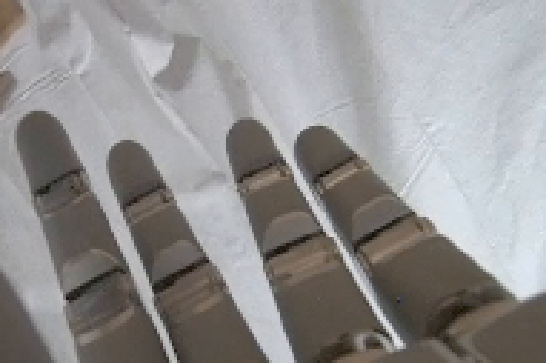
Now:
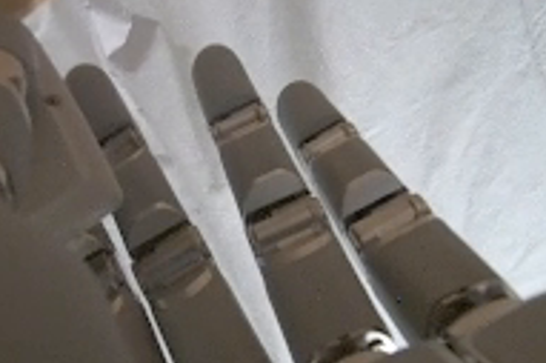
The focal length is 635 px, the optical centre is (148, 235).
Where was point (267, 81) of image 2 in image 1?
[316, 88]
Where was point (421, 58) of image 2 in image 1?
[482, 43]
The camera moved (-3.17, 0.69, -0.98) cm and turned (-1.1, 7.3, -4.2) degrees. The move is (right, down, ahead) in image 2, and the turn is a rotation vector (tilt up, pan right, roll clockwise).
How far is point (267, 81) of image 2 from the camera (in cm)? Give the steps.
In image 1: (316, 88)
Lens distortion: small, but non-square pixels can throw off triangulation
Depth by eye ≈ 82.6 cm
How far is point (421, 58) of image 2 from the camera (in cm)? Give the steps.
In image 1: (482, 43)
Lens distortion: small, but non-square pixels can throw off triangulation
Depth by eye ≈ 75.4 cm
